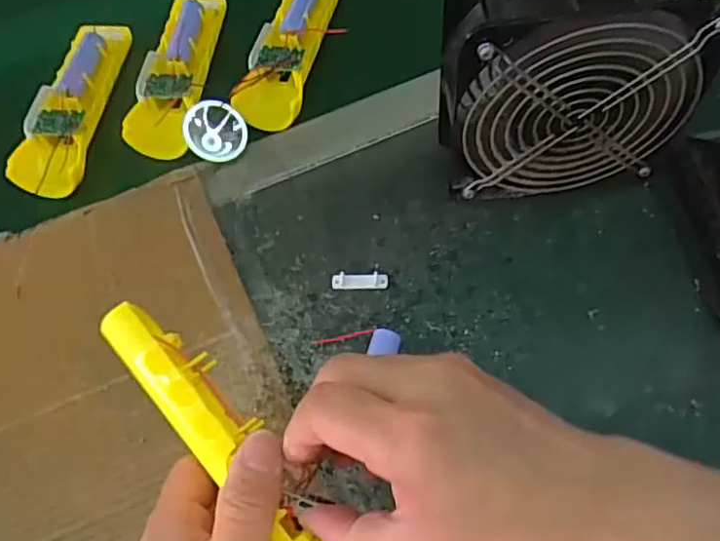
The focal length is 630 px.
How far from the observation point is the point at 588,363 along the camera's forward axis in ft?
1.241

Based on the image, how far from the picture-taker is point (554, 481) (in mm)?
198

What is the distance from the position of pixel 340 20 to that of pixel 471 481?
1.695ft

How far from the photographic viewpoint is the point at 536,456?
20.1 centimetres

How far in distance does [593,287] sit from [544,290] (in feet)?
0.103

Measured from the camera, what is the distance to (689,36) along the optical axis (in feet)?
1.019

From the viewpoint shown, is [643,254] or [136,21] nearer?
[643,254]

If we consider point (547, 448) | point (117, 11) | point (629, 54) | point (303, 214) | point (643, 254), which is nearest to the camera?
point (547, 448)

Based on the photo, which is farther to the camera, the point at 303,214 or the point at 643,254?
the point at 303,214

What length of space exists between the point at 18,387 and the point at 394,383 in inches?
11.30

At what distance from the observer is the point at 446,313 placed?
0.401m

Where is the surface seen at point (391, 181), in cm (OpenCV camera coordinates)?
(2.2, -6.0, 44.3)

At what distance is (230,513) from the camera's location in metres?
0.225

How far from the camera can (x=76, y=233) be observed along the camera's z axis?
434 mm

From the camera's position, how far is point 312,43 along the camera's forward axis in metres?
0.479

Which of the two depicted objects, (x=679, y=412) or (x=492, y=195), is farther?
(x=492, y=195)

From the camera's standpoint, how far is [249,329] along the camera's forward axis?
15.69 inches

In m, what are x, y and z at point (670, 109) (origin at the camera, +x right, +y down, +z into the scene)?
(0.173, -0.088, 0.354)

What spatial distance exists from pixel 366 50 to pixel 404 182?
232 millimetres

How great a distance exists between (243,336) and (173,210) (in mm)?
104

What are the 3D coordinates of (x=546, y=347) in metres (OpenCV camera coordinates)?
(0.116, 0.048, 0.384)

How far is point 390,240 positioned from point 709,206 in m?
0.201

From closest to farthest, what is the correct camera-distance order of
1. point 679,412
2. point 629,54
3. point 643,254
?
1. point 629,54
2. point 679,412
3. point 643,254
